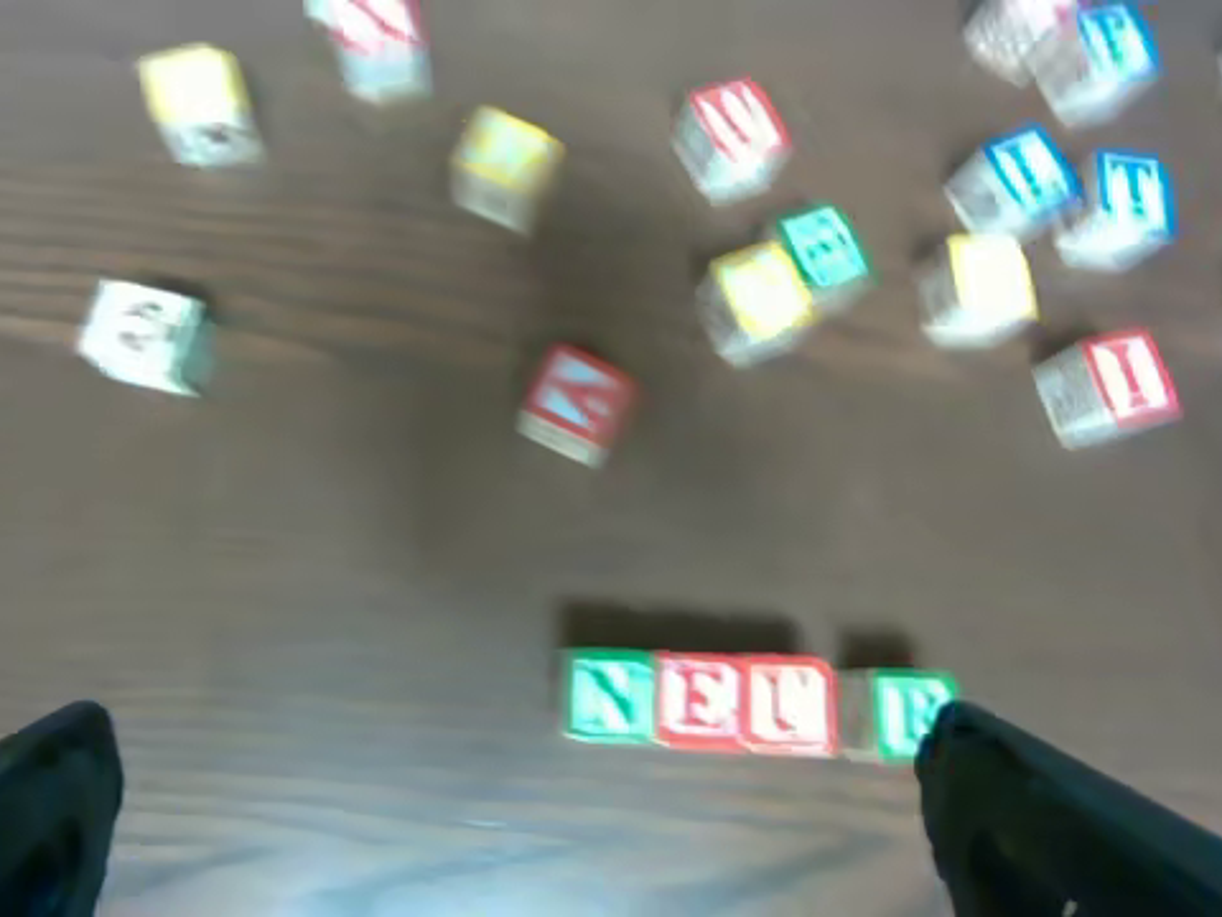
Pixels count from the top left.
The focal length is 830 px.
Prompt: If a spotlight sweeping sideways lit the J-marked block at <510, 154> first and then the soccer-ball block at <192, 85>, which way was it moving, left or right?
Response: left

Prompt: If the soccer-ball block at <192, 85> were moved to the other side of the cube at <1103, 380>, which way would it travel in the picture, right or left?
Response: right

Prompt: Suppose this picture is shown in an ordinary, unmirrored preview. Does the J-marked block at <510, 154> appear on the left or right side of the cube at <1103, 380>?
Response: left

